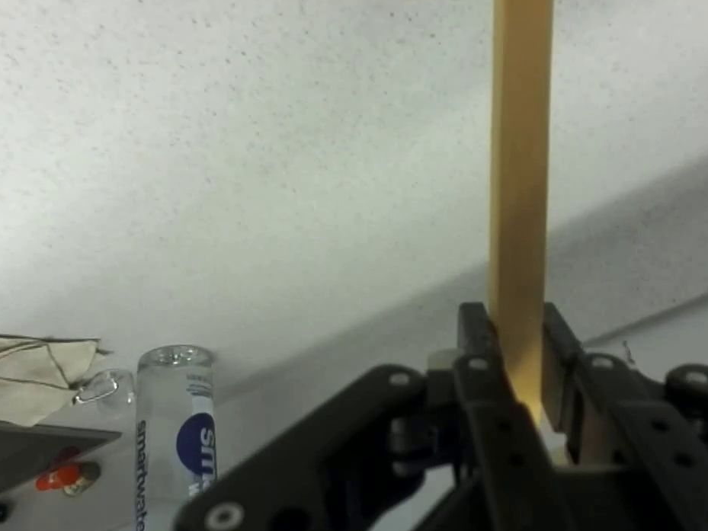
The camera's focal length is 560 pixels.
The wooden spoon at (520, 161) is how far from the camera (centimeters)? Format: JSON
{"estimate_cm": 13.6}
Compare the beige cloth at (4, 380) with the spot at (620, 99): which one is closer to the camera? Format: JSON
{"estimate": "spot at (620, 99)"}
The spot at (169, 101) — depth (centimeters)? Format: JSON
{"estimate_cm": 33.1}
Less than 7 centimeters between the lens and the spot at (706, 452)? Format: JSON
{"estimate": false}
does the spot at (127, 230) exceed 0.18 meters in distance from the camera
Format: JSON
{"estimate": true}
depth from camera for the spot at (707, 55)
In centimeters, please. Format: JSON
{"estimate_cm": 36.5}
